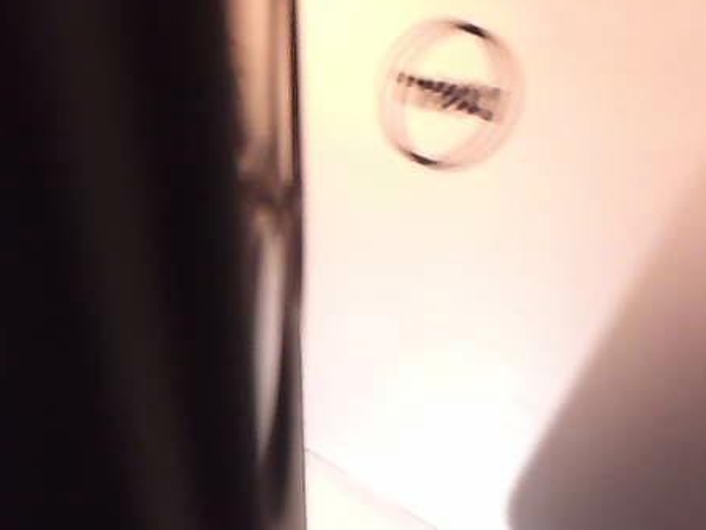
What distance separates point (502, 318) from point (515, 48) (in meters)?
0.07

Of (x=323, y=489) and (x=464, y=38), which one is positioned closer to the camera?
(x=464, y=38)

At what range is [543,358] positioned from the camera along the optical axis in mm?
181

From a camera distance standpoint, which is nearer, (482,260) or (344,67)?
(482,260)

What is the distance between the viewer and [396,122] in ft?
0.71

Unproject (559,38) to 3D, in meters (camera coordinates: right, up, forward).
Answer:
(0.052, 0.058, 0.187)

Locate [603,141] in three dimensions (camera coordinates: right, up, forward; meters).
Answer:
(0.061, 0.030, 0.178)

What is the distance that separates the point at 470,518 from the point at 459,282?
63mm

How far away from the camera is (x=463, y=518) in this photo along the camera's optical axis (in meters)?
0.19

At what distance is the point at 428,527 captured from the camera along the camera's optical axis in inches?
8.71

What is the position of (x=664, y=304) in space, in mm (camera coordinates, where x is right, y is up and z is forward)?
(70, -9, 165)

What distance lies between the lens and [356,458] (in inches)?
8.48

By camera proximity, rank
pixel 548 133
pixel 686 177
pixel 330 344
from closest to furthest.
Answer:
pixel 686 177
pixel 548 133
pixel 330 344

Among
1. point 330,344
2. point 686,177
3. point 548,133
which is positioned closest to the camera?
point 686,177

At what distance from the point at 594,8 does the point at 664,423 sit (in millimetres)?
101

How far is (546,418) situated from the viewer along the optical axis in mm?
179

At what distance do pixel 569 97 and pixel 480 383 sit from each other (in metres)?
0.08

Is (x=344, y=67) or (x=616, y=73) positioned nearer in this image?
(x=616, y=73)

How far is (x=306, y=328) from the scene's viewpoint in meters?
0.23

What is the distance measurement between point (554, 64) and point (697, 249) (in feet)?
0.20

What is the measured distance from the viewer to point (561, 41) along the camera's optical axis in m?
0.19

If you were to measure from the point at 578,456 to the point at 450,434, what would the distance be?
1.40 inches

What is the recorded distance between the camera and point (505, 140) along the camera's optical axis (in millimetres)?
194
